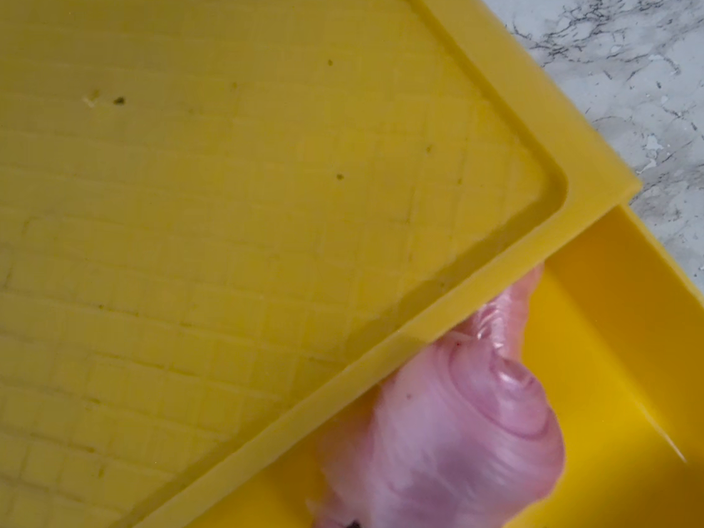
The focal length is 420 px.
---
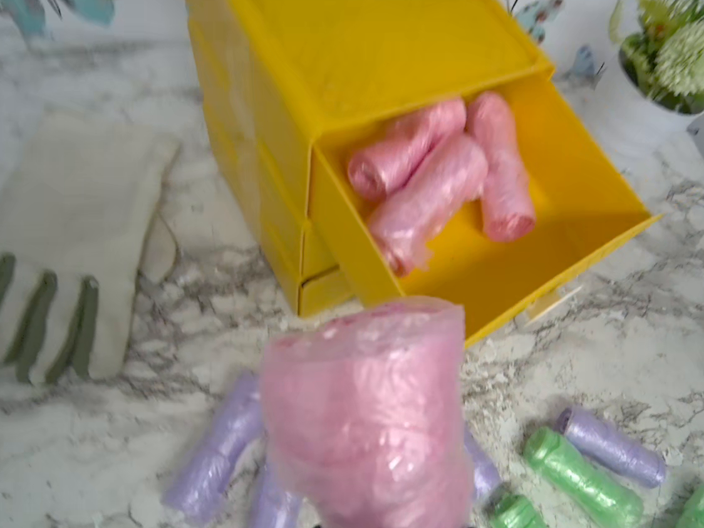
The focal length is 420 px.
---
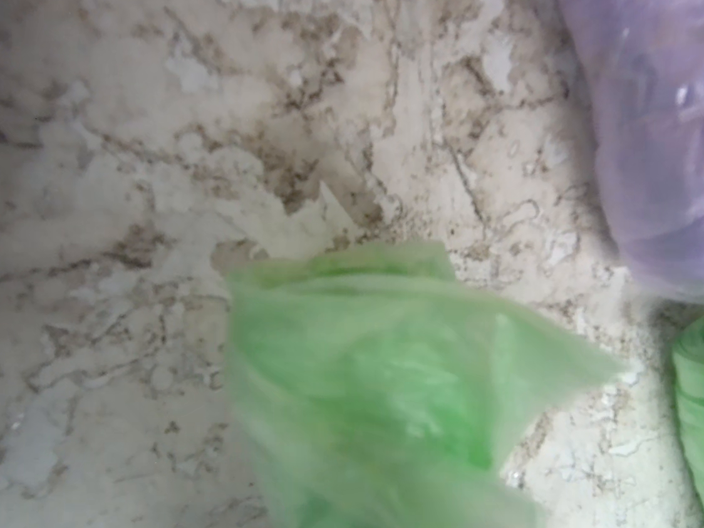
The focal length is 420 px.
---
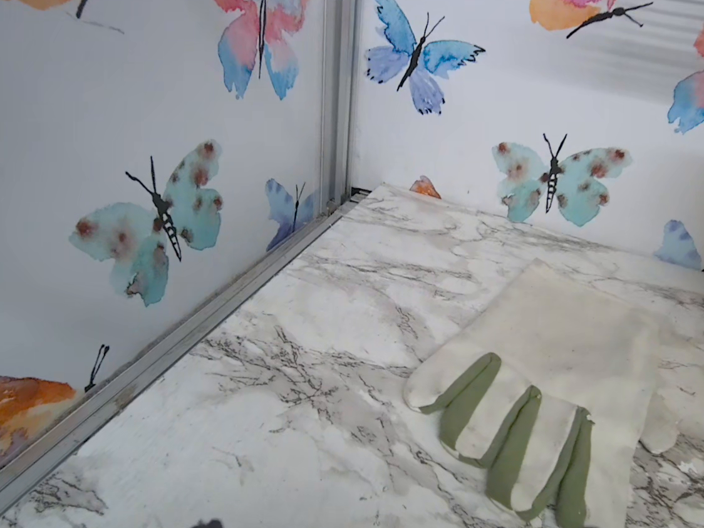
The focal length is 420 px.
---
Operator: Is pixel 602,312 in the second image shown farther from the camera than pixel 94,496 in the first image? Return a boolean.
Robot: true
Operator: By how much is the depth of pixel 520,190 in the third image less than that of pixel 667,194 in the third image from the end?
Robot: 46.8 cm
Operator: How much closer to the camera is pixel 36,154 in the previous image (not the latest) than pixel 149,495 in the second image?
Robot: 23.6 cm
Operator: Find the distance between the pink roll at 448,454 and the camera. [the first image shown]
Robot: about 7.1 cm
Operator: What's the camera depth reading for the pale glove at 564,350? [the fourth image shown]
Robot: about 31.8 cm
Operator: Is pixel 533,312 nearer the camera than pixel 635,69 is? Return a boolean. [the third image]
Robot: false
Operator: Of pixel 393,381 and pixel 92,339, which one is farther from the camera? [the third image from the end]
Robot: pixel 92,339
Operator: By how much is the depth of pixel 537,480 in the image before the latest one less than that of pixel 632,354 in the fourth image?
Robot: 20.0 cm
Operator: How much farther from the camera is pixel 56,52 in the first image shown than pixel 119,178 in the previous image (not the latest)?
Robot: 3.9 cm
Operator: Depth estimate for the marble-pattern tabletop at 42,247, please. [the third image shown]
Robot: about 8.5 cm
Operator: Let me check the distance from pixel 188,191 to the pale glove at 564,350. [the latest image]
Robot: about 34.8 cm
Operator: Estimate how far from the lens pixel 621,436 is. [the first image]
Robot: about 16.8 cm
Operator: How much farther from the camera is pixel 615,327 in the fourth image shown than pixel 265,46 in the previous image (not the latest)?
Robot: 25.1 cm
